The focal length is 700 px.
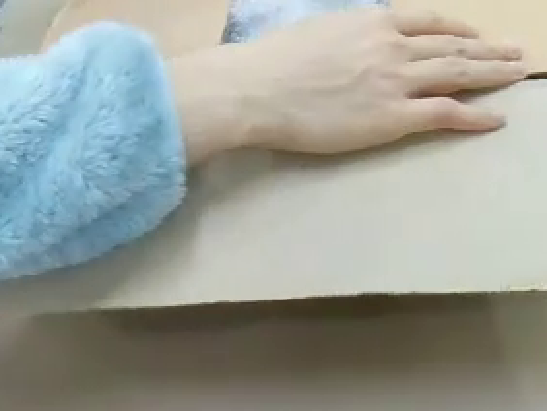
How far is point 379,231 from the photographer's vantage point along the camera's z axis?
327mm

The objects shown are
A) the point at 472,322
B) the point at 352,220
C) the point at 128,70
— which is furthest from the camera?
the point at 472,322

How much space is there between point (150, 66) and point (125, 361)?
0.184 m

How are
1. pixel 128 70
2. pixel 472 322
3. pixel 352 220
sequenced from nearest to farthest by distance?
pixel 128 70 < pixel 352 220 < pixel 472 322

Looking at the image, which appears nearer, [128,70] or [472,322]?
[128,70]

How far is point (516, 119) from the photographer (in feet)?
1.158

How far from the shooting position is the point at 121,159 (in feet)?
0.977

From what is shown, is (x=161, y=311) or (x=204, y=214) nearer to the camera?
(x=204, y=214)

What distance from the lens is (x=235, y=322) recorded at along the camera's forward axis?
41.1cm

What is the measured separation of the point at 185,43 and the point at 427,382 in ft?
0.826

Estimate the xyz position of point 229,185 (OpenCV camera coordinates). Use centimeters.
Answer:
(-2.3, -1.1, 36.2)

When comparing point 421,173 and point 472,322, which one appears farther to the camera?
point 472,322

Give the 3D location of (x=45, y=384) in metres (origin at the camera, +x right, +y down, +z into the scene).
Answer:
(-0.140, 0.104, 0.400)

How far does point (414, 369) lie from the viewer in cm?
37.4

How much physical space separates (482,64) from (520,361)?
0.166m

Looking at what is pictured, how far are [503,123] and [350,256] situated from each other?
4.36 inches

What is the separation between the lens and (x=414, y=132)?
0.354m

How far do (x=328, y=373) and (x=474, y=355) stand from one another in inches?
3.24

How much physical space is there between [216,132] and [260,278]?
0.072 m

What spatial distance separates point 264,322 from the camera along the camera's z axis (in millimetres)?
408

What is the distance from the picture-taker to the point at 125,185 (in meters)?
0.304

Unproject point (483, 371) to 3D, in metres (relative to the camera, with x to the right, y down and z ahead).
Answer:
(0.115, 0.091, 0.366)

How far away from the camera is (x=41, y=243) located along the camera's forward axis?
30.2cm
